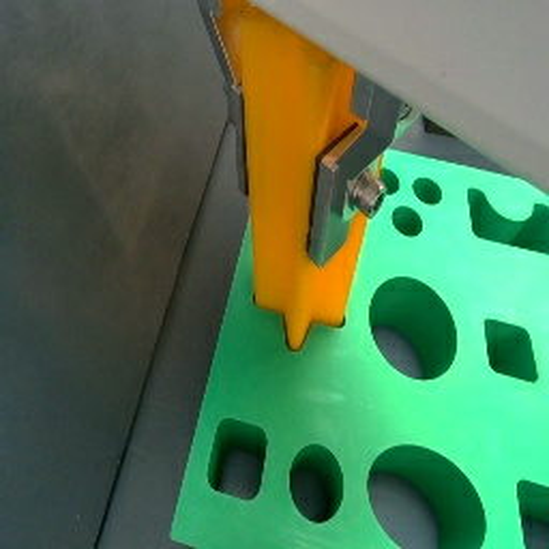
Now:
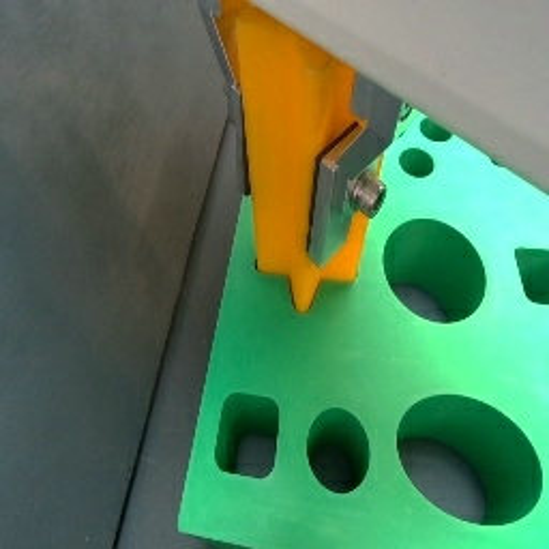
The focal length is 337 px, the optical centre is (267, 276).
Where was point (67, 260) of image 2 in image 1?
[71, 258]
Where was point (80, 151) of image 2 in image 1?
[87, 153]
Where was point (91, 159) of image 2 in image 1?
[96, 162]
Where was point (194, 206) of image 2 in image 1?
[189, 213]
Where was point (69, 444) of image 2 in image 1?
[66, 430]
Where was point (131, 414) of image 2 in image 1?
[123, 406]
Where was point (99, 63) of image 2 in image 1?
[108, 67]
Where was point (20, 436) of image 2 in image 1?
[23, 419]
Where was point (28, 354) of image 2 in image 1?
[33, 345]
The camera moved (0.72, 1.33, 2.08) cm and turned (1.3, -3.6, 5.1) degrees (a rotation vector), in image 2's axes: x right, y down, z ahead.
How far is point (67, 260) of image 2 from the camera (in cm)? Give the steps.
In image 1: (71, 258)
Lens distortion: small
With the camera's turn undone = (71, 258) rotated by (-1.3, 3.6, -5.1) degrees = (98, 282)
Disparity in x = 98 − 67 = 31 px
Pixels from centre = 98 − 267 = -169 px
Depth = (focal length × move right − pixels from centre × move ahead) / disparity = (337 × 0.72 − (-169) × 2.08) / 31 = (242.64 − (-351.52)) / 31 = 594.16 / 31 = 19.2 cm
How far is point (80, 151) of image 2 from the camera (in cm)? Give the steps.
In image 1: (87, 153)
Lens distortion: small, but non-square pixels can throw off triangulation
Estimated depth ≈ 21.3 cm
